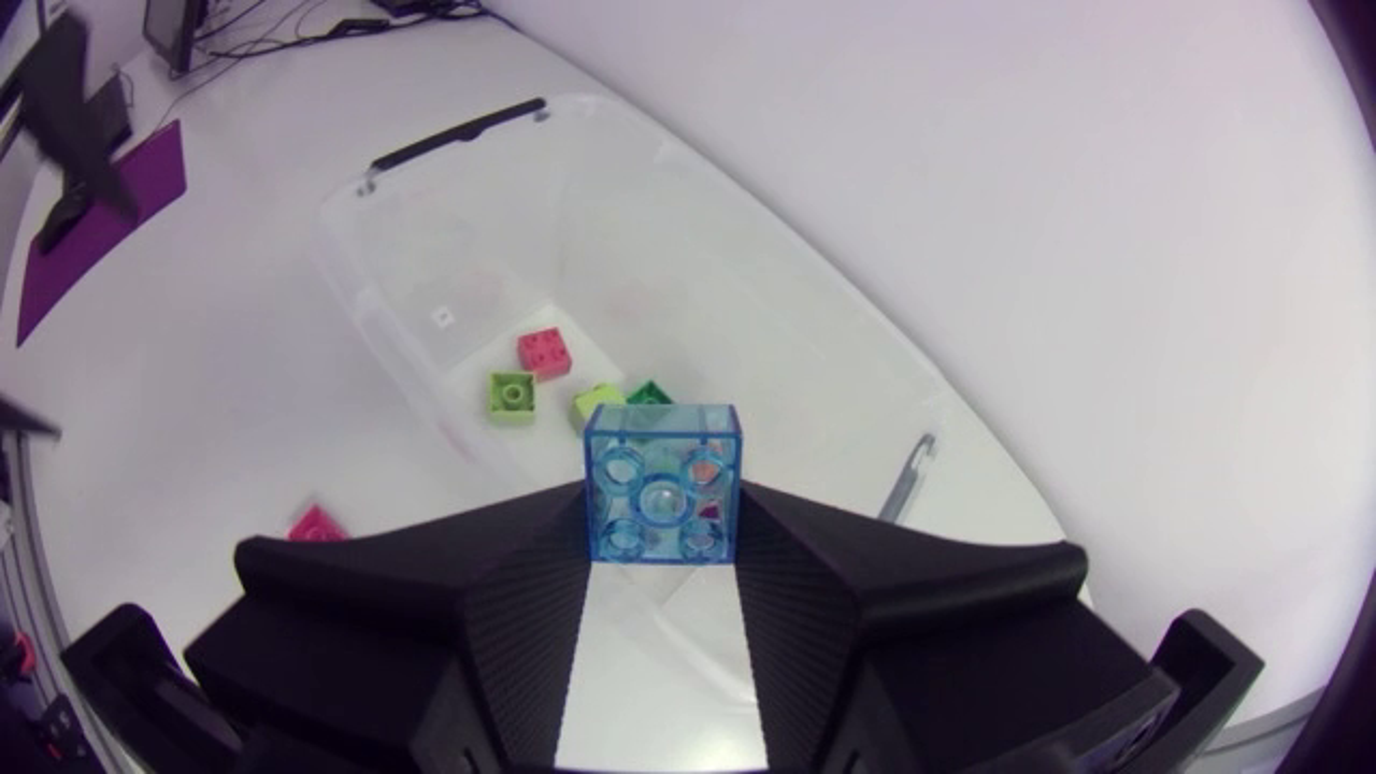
- Looking at the translucent blue duplo brick at column 661, row 484, how wide is it?
1) 0.03m
2) 0.01m
- 1
- How far is the translucent blue duplo brick at column 661, row 484 from me, looking through this camera?
1) 0.02m
2) 0.04m
3) 0.09m
4) 0.06m
- 3
